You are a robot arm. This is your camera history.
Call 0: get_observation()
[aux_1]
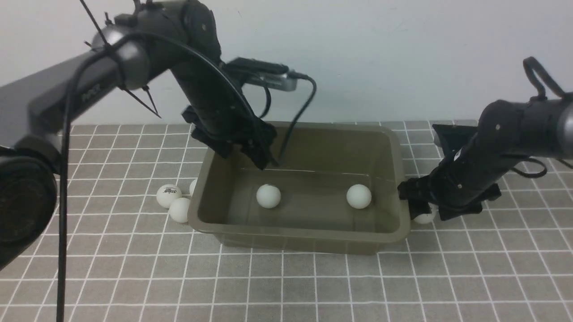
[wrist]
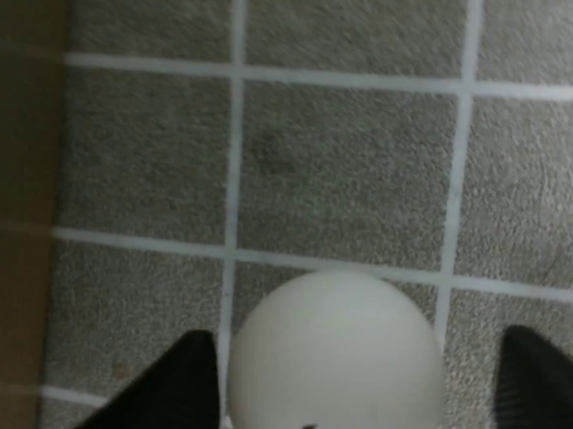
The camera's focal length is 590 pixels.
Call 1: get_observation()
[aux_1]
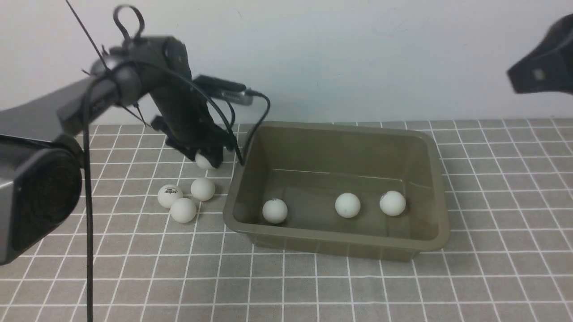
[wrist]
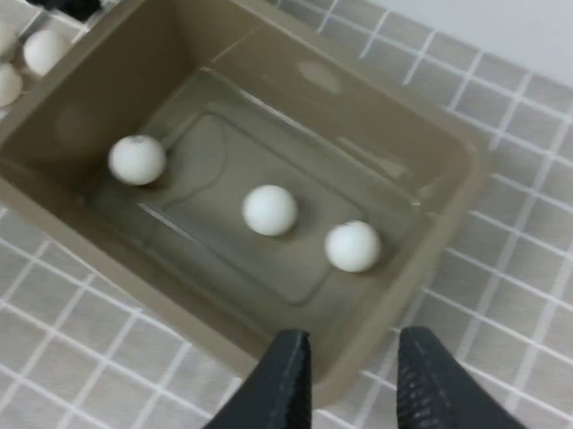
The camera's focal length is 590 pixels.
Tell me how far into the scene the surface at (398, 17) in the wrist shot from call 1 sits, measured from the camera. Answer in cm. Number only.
57.2

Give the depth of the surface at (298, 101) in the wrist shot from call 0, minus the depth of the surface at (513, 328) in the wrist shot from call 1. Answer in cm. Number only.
-32.9

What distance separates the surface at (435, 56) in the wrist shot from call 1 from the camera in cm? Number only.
55.4

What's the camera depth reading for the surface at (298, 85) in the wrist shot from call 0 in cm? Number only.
13.0

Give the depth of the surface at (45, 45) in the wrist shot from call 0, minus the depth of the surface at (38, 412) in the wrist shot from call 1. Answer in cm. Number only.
-32.3

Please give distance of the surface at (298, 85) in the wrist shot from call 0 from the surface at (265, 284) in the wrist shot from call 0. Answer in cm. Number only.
4.6

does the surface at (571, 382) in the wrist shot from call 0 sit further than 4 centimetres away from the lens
yes

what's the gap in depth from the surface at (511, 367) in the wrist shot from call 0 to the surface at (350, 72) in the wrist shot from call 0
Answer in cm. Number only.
2.4

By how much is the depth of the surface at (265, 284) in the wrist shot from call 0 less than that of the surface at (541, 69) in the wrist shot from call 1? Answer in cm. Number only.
39.7

